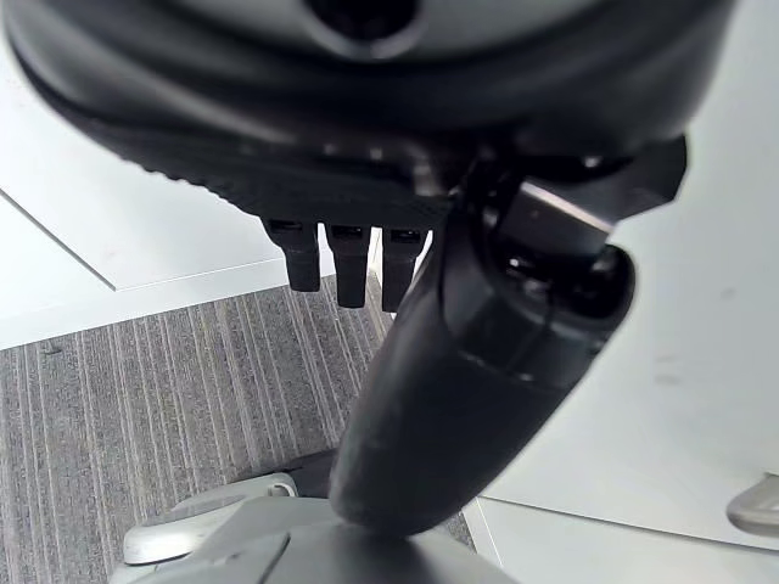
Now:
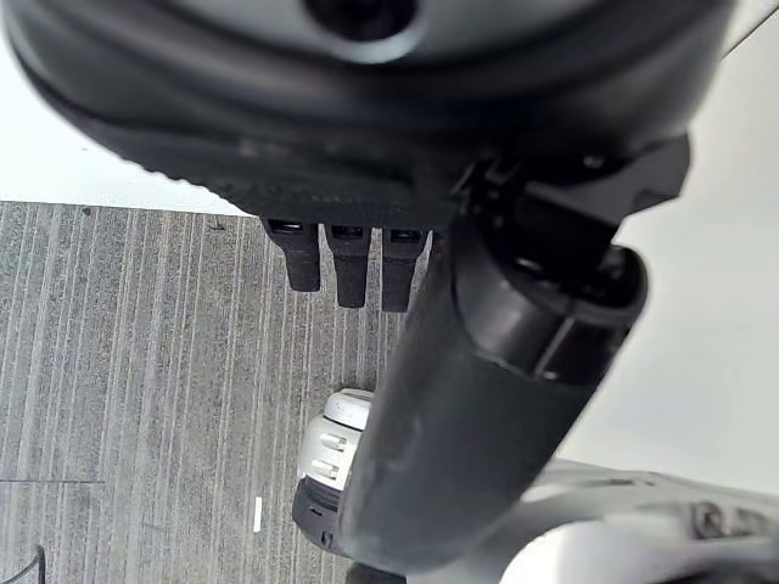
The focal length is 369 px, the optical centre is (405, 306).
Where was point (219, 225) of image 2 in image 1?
[55, 348]
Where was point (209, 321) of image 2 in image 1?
[65, 452]
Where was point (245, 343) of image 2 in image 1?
[111, 462]
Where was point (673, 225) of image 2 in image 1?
hidden
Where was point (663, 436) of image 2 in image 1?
hidden
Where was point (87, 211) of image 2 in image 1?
out of view
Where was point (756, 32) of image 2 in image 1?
hidden
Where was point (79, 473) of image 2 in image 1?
out of view
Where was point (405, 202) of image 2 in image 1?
on the gripper
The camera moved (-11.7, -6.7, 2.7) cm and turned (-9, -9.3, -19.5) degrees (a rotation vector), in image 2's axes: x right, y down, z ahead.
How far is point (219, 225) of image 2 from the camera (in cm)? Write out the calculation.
In image 1: (55, 348)
Lens distortion: small
With the camera's turn undone = (55, 348) rotated by (9, 9.3, 19.5) degrees = (163, 192)
Shift in x = 163 - 219 = -56 px
Pixels from centre = 163 - 405 = -242 px
Depth = (focal length * move right - pixels from centre * move ahead) / shift = (369 * (-11.7) - (-242) * 2.7) / (-56) = (-4317.3 - (-653.4)) / (-56) = -3663.9 / (-56) = 65.4 cm
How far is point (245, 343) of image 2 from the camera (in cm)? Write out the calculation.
In image 1: (111, 462)
Lens distortion: small
With the camera's turn undone = (111, 462) rotated by (9, 9.3, 19.5) degrees = (184, 304)
Shift in x = 184 - 245 = -61 px
Pixels from centre = 184 - 405 = -221 px
Depth = (focal length * move right - pixels from centre * move ahead) / shift = (369 * (-11.7) - (-221) * 2.7) / (-61) = (-4317.3 - (-596.7)) / (-61) = -3720.6 / (-61) = 61.0 cm
